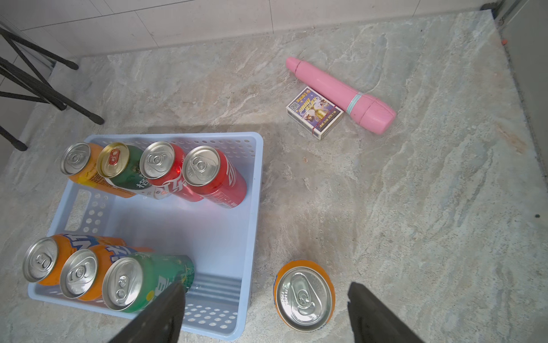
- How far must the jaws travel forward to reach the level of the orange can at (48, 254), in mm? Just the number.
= 129
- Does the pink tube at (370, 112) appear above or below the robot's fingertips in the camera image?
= Above
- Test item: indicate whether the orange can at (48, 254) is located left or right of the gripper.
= left
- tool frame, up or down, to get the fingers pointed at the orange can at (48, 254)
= down
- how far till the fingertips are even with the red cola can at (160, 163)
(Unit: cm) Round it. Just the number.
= 19
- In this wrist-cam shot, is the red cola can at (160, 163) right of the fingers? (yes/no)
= No
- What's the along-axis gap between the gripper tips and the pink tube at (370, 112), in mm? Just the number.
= 265
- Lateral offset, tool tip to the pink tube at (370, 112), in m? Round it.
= right: 0.17
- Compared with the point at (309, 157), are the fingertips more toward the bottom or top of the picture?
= Bottom
